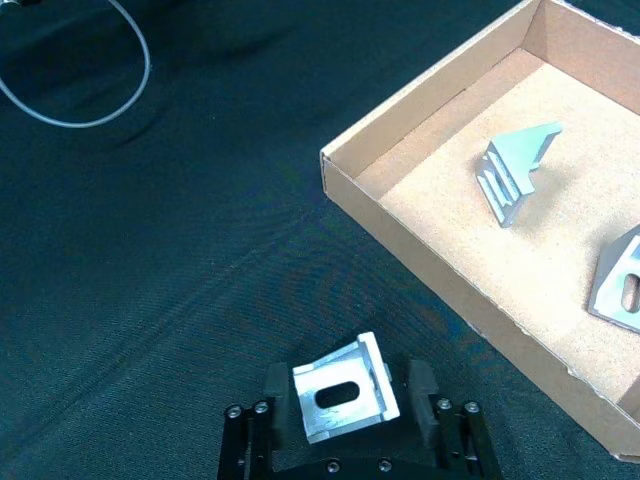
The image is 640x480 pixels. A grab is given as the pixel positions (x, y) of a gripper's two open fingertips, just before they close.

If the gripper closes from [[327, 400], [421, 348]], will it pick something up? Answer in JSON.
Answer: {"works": true}

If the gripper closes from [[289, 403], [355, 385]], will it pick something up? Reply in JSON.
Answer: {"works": false, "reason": "misses"}

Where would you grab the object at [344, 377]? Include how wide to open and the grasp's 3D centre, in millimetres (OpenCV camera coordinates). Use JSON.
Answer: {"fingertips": [[345, 387], [409, 368]], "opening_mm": 29, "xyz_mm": [26, 60, 173]}

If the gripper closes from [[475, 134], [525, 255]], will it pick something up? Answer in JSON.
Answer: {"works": true}

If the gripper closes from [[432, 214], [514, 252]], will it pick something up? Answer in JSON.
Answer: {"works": false, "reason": "misses"}

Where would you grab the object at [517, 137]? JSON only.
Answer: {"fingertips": [[458, 161], [542, 196]]}

